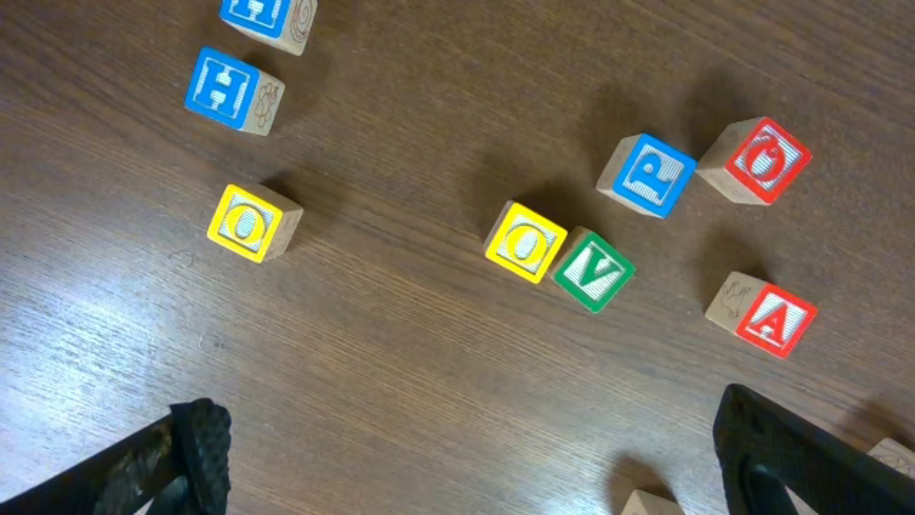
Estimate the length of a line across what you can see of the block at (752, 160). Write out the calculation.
Real span: about 4.0 cm
Edges: (721, 134), (785, 188)
Span in pixels = sqrt((785 - 721)^2 + (188 - 134)^2) = 84 px
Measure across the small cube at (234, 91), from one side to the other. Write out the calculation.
Real span: about 2.9 cm
Edges: (222, 122), (246, 64)
Span in pixels = sqrt((246 - 222)^2 + (122 - 64)^2) = 63 px
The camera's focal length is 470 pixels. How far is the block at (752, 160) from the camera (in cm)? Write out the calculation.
Depth = focal length * real span / span in pixels = 470 * 4.0 / 84 = 22.4 cm
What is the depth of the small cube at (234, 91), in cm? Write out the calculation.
Depth = focal length * real span / span in pixels = 470 * 2.9 / 63 = 21.6 cm
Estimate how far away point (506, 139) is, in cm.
24.5
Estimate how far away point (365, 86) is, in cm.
24.4
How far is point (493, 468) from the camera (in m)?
0.278
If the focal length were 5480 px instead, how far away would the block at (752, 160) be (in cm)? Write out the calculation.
Depth = focal length * real span / span in pixels = 5480 * 4.0 / 84 = 261.0 cm
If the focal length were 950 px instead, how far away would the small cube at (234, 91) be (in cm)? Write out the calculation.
Depth = focal length * real span / span in pixels = 950 * 2.9 / 63 = 43.7 cm
